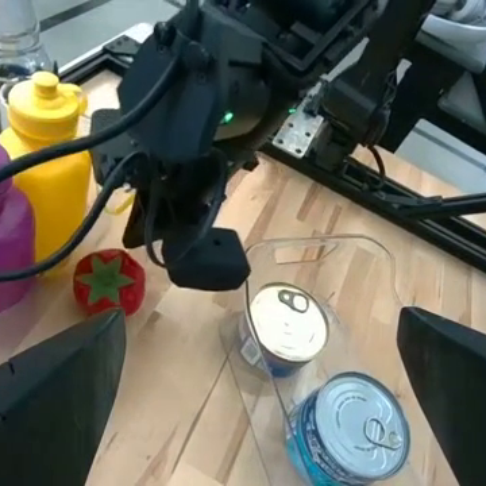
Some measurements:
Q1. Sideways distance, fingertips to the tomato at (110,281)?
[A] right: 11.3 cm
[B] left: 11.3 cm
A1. B

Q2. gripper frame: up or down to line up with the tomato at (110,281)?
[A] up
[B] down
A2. B

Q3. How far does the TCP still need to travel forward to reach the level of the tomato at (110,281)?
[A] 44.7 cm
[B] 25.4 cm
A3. B

